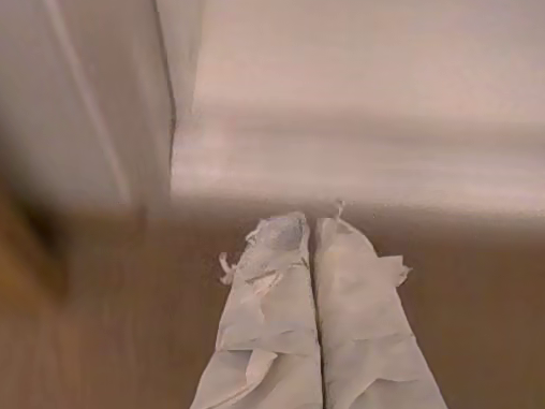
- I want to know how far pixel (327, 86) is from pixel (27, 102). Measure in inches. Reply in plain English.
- Best guess: 14.2 in.
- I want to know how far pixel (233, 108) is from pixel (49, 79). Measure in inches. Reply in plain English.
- Best guess: 11.2 in.
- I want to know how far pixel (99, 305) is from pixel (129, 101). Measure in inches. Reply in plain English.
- Best guess: 11.0 in.
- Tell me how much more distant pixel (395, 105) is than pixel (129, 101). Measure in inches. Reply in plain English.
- Around 8.5 in, I think.
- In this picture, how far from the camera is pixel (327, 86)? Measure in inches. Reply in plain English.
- Looks like 32.0 in.
